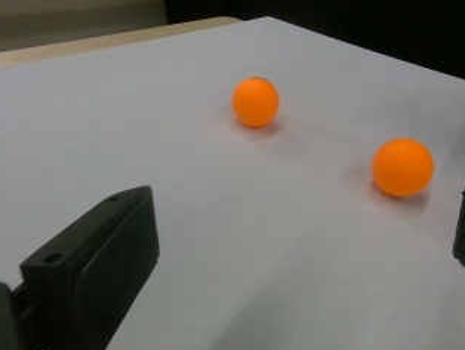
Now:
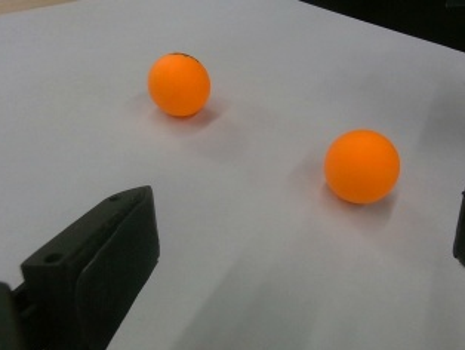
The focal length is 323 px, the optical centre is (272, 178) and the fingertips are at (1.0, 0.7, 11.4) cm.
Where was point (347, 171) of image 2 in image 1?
[390, 169]
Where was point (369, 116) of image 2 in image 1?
[407, 133]
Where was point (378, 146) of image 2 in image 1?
[416, 150]
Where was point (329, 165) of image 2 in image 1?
[376, 165]
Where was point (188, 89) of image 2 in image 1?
[263, 105]
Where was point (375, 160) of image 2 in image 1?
[413, 161]
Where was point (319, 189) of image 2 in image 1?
[365, 185]
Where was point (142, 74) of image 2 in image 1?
[227, 92]
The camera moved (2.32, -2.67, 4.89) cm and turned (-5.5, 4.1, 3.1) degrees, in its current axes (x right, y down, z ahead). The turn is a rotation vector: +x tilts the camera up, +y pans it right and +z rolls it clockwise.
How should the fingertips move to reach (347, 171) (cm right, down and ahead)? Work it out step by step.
Same point in image 1: (390, 169)
Lens distortion: small
Without the rotation = (390, 169) rotated by (5.5, -4.1, -3.1) degrees = (364, 133)
Disparity in y = 133 - 171 = -38 px
Pixels from centre = 133 - 178 = -45 px
Depth = (focal length * move down - pixels from centre * move ahead) / disparity = (323 * (-2.67) - (-45) * 4.89) / (-38) = (-862.41 - (-220.05)) / (-38) = -642.36 / (-38) = 16.9 cm
Right of the camera = (x - centre x) * depth / focal length = (347 - 272) * 16.9 / 323 = 3.9 cm
Down from the camera = (y - centre y) * depth / focal length = (171 - 178) * 16.9 / 323 = -0.4 cm
Offset = (right, down, depth) - fingertips = (3.9, -0.4, 16.9) - (1.0, 0.7, 11.4) = (2.9, -1.1, 5.5) cm
Between the fingers? no
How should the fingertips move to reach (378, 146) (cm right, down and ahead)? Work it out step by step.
Same point in image 1: (416, 150)
Lens distortion: small
Without the rotation = (416, 150) rotated by (5.5, -4.1, -3.1) degrees = (388, 113)
Disparity in y = 113 - 146 = -33 px
Pixels from centre = 113 - 178 = -65 px
Depth = (focal length * move down - pixels from centre * move ahead) / disparity = (323 * (-2.67) - (-65) * 4.89) / (-33) = (-862.41 - (-317.85)) / (-33) = -544.56 / (-33) = 16.5 cm
Right of the camera = (x - centre x) * depth / focal length = (378 - 272) * 16.5 / 323 = 5.4 cm
Down from the camera = (y - centre y) * depth / focal length = (146 - 178) * 16.5 / 323 = -1.6 cm
Offset = (right, down, depth) - fingertips = (5.4, -1.6, 16.5) - (1.0, 0.7, 11.4) = (4.4, -2.3, 5.1) cm
Between the fingers? no
